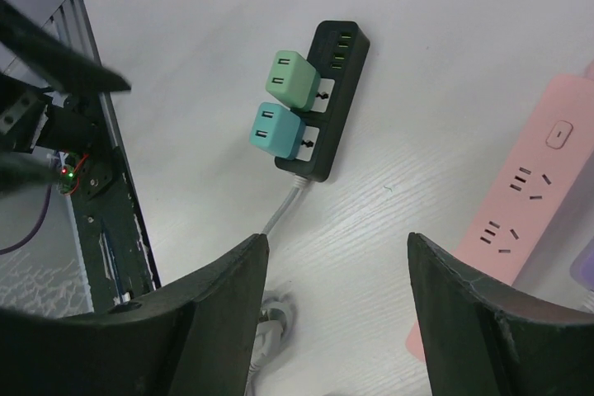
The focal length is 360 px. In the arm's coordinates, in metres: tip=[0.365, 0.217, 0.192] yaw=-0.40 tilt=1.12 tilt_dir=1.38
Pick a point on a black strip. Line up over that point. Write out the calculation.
Black strip: pixel (348, 58)
Spot straight below the gripper: (419, 253)
Offset right in the picture ≈ -0.054 m
Offset up in the picture ≈ 0.184 m
Picture right, in the arm's axes = (cos(yaw), sin(yaw)) = (cos(-0.40), sin(-0.40)) = (0.921, -0.389)
Picture up, in the arm's axes = (-sin(yaw), cos(yaw)) = (0.389, 0.921)
Move = offset right * picture right + offset up * picture up = -0.054 * (0.921, -0.389) + 0.184 * (0.389, 0.921) = (0.022, 0.190) m
New position = tip + move = (0.365, 0.217) + (0.022, 0.190) = (0.387, 0.407) m
Length of the move = sqrt(0.022^2 + 0.190^2) = 0.191 m
Lined up before moving (within 0.02 m)? 0.191 >= 0.02, so no
